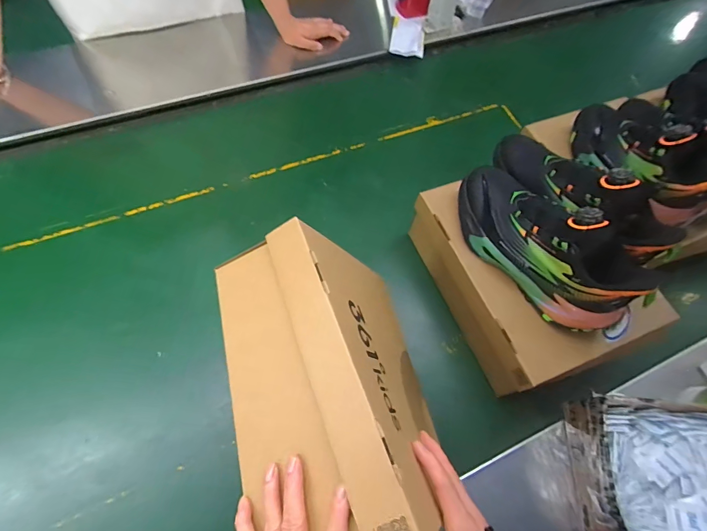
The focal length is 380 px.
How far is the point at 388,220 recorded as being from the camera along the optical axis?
70.6 cm

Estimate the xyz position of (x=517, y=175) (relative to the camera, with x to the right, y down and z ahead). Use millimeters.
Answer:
(236, -130, 548)

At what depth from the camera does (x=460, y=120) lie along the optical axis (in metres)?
0.830

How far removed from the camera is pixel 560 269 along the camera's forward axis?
0.452 meters

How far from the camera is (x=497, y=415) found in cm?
60.2

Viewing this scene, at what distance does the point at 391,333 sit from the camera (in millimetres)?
527

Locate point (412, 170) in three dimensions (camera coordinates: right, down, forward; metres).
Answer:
(0.112, -0.181, 0.728)

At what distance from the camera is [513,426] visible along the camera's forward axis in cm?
58.8

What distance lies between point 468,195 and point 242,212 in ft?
1.371

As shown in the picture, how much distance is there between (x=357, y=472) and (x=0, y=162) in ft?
2.753

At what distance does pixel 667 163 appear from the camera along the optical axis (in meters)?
0.528

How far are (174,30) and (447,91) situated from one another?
0.629 m

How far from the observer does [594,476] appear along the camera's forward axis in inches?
18.14

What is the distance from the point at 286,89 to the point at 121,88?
360mm

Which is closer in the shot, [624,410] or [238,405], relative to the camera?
[238,405]

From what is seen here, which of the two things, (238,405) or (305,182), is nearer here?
(238,405)

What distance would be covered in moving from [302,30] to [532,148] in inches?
23.24

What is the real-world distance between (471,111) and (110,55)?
0.799 meters

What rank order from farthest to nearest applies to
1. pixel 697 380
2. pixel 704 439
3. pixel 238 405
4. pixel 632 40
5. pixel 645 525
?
pixel 632 40, pixel 697 380, pixel 704 439, pixel 645 525, pixel 238 405

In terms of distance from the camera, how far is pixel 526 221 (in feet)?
1.589

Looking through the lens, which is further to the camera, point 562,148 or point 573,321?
point 562,148

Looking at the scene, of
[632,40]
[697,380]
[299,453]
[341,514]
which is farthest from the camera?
[632,40]

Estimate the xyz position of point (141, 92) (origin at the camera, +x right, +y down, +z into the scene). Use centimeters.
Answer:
(-46.1, -37.7, 83.1)
